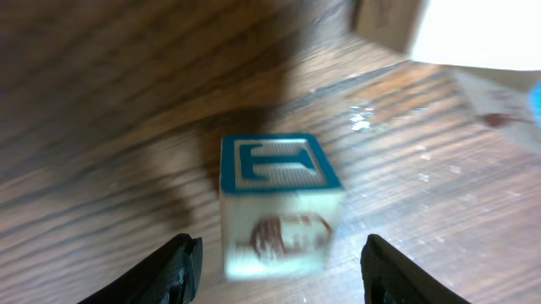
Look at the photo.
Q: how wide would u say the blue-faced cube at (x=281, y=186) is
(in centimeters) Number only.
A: 2.8
